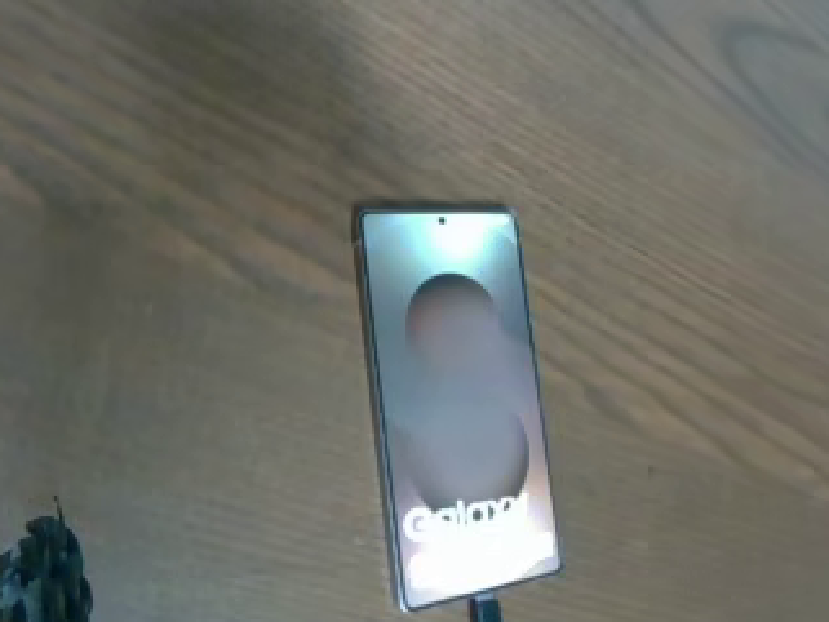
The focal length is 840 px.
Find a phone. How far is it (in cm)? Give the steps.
Position in the image: (440, 256)
Edge pixels: (430, 206), (480, 593)
Size in pixels = √((480 - 430)² + (593 - 206)²) = 390 px
Physical size ≈ 16.3 cm
Depth = focal length · physical size / size in pixels = 840 · 16.3 / 390 = 35.1 cm
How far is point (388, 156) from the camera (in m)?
0.37
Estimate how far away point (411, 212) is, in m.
0.36
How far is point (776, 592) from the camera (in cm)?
44.2
